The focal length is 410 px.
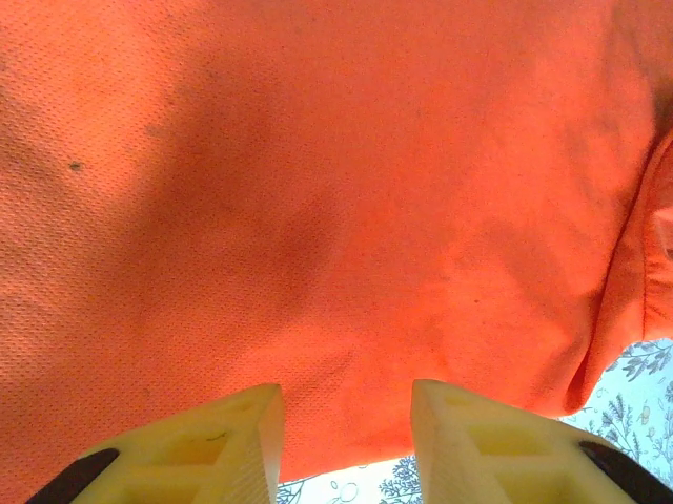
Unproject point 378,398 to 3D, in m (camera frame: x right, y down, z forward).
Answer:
(0.017, 0.064, 0.179)

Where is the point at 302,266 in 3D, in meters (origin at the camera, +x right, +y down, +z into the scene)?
(-0.015, 0.005, 0.163)

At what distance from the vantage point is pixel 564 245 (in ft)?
0.800

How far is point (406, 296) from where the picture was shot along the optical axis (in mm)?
187

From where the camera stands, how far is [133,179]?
0.133m

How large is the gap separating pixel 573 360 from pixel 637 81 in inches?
7.64

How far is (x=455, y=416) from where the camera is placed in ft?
0.239

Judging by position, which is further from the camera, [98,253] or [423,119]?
[423,119]

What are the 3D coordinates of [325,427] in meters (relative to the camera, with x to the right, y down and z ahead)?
(-0.006, 0.073, 0.169)

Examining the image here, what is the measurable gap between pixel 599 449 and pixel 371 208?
0.128 m

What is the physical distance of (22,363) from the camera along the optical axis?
121mm

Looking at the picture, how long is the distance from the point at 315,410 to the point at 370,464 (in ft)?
0.148

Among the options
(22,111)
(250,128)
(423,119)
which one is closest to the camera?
(22,111)

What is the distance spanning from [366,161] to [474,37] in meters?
0.091

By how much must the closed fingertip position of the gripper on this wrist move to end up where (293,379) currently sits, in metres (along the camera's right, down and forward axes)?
(-0.020, 0.016, 0.069)

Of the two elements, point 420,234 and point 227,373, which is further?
point 420,234

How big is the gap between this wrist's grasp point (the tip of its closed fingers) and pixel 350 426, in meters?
0.088

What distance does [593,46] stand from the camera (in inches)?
9.78

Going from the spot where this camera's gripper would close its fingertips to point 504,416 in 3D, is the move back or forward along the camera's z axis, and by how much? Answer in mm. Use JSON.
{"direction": "back", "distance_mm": 21}

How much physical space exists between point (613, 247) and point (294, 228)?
22.6cm

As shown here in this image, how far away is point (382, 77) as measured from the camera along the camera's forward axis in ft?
0.578

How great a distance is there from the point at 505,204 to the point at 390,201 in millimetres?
75

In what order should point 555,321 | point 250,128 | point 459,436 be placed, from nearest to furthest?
point 459,436
point 250,128
point 555,321

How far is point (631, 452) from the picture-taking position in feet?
0.982

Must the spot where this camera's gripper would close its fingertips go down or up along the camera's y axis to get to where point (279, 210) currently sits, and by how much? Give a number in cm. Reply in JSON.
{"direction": "up", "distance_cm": 5.0}

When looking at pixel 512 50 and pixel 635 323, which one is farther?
pixel 635 323

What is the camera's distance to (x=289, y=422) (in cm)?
16.1
